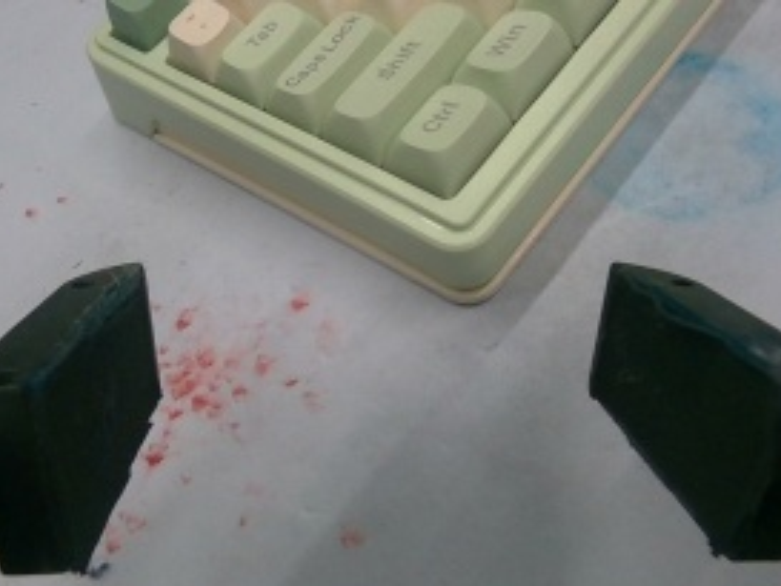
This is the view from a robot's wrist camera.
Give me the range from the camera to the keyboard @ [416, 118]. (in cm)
13 centimeters
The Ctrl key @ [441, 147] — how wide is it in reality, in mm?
21 millimeters
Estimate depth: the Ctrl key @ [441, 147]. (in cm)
12 centimeters
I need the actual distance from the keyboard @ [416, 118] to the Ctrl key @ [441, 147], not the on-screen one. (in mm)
11 millimeters
